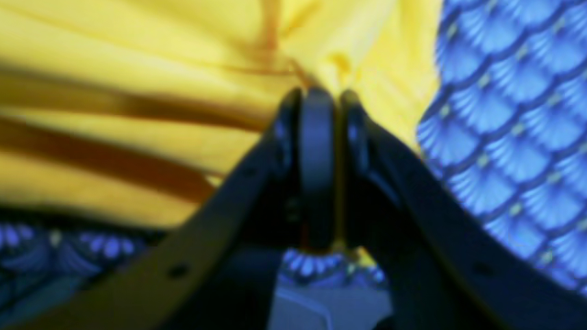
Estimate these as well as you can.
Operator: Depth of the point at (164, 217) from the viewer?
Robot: About 147 mm
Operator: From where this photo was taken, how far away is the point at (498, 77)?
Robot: About 172 mm
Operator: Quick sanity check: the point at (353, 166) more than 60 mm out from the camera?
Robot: Yes
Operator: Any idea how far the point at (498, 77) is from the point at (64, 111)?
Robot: About 184 mm
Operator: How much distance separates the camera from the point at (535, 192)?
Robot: About 173 mm
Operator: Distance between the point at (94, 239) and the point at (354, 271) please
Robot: About 106 mm
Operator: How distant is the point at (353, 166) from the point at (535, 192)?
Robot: About 131 mm
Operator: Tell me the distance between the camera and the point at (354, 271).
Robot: About 167 mm
